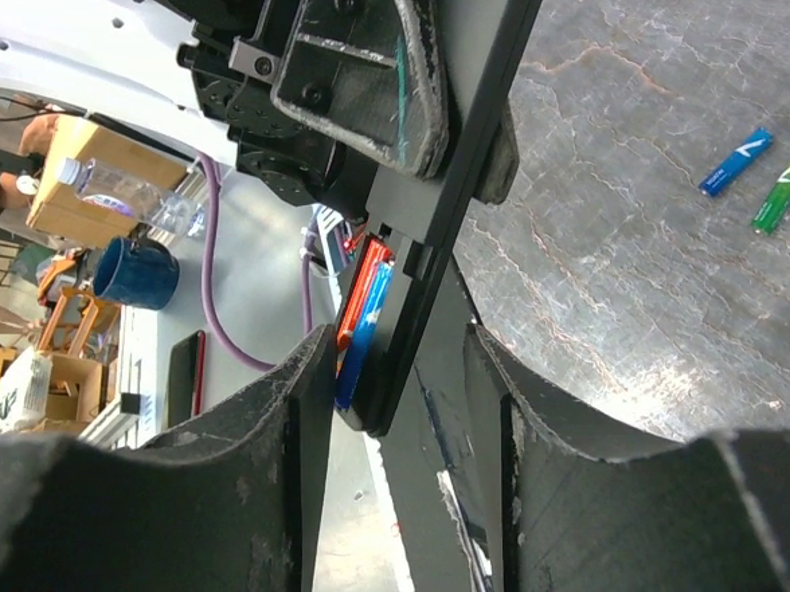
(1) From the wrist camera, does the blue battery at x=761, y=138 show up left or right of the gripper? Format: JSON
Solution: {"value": "right"}
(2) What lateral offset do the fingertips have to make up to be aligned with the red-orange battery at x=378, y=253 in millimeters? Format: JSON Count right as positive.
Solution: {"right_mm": -6}
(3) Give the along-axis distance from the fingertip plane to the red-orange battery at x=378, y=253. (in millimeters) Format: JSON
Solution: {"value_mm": 15}
